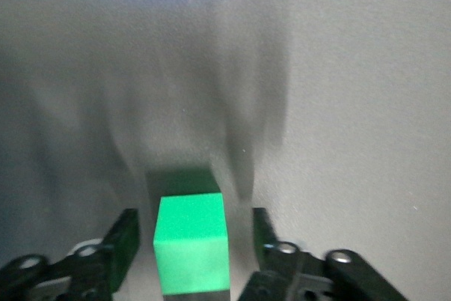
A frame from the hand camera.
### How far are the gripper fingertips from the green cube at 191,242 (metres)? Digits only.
0.040

